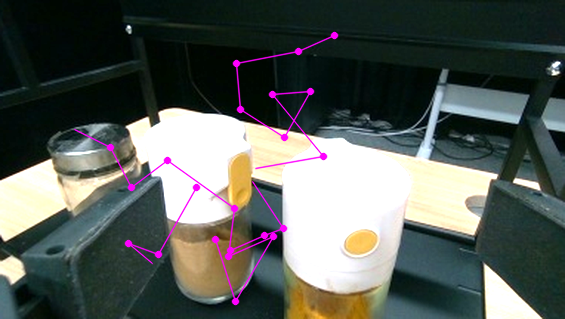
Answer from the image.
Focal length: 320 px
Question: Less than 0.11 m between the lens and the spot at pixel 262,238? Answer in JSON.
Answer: {"value": false}

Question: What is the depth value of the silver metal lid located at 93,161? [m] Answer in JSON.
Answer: {"value_m": 0.212}

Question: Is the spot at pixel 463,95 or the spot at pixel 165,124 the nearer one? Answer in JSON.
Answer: {"value": "spot at pixel 165,124"}

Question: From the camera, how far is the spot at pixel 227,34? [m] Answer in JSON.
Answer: {"value_m": 0.267}

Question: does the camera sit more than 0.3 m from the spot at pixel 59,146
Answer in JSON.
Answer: {"value": false}

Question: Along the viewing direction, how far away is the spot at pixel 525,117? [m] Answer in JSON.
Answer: {"value_m": 0.225}

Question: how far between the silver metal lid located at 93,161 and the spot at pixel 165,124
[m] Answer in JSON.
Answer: {"value_m": 0.064}

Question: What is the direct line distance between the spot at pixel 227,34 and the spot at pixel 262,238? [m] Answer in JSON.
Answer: {"value_m": 0.170}

